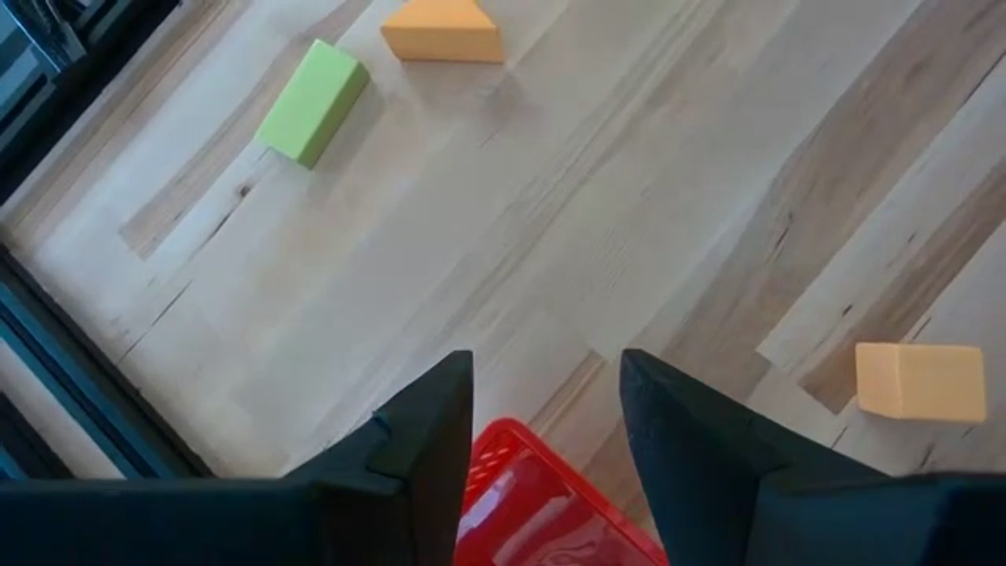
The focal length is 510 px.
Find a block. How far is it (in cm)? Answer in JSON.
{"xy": [920, 382], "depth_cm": 19.5}
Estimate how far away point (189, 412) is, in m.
0.266
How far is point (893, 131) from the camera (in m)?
0.237
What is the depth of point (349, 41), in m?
0.280
